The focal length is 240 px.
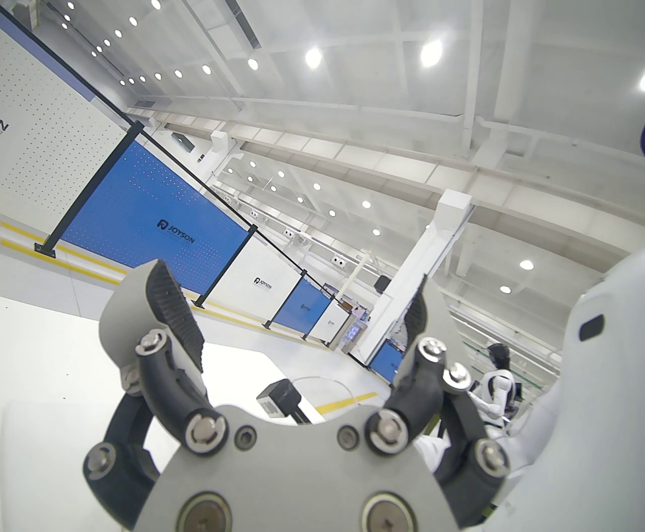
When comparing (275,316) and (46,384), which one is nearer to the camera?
(46,384)

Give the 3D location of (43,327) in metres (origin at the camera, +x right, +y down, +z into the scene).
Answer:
(-0.440, 0.098, 0.373)

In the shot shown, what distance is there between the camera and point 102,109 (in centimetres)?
147.9

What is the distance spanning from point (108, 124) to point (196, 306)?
1.807 meters

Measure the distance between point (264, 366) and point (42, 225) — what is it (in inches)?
74.37

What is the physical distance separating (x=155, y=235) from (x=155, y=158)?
0.651m

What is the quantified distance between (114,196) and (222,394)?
1930 millimetres

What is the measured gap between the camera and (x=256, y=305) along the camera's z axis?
361.6 cm

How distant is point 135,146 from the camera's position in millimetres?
1715

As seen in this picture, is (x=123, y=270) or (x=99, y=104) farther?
(x=123, y=270)

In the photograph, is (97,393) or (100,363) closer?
(97,393)

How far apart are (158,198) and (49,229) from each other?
2.538 ft

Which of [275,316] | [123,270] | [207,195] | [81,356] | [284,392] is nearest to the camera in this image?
[284,392]

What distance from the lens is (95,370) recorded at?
1.233 ft

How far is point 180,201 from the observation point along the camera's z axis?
2132 mm

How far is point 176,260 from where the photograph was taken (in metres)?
2.357

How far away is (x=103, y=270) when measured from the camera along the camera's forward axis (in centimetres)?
189.5

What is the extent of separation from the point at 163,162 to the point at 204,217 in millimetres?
611

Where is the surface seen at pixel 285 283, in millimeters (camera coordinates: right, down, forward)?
(-321, 240, 3883)

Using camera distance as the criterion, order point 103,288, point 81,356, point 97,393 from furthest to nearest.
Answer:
point 103,288, point 81,356, point 97,393

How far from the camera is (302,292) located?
14.038 feet

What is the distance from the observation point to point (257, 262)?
10.500 ft

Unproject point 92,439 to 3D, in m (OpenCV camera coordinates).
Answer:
(-0.267, 0.214, 0.278)
